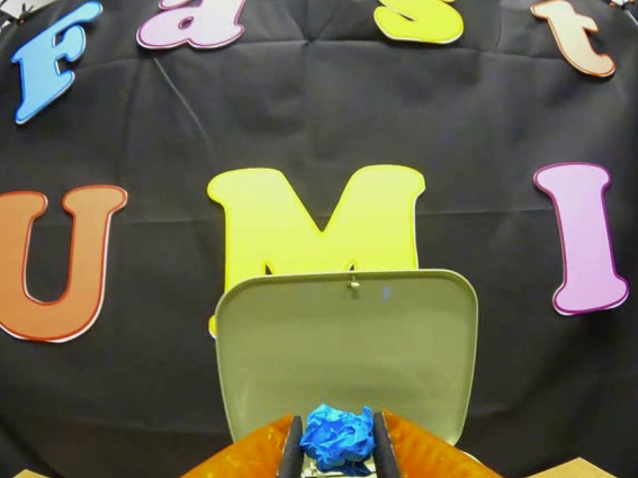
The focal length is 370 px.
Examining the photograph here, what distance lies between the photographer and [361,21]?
2.089ft

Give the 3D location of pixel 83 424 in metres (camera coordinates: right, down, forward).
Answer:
(-0.412, 0.346, 0.438)

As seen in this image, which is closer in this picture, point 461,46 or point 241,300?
point 241,300

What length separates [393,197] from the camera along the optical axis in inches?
22.94

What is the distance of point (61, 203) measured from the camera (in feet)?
1.703

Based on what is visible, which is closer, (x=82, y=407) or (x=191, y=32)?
(x=82, y=407)

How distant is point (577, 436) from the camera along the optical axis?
1.519 feet

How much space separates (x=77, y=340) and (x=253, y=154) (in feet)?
1.536

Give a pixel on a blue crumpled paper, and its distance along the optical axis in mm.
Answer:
[339, 439], 107 mm

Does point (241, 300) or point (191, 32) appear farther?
point (191, 32)

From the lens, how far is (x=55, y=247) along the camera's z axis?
1.644ft

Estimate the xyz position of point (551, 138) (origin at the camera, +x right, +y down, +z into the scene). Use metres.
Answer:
(0.412, -0.214, 0.526)

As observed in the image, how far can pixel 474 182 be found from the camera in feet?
1.838

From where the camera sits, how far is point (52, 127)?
53.4cm

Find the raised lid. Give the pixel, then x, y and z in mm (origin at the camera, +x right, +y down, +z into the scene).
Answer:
[347, 345], at (19, 83, 235)

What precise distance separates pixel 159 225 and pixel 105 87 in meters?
0.368

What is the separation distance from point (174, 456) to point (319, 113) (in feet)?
2.380

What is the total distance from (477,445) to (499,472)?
0.325 ft

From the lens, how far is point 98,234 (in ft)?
1.718
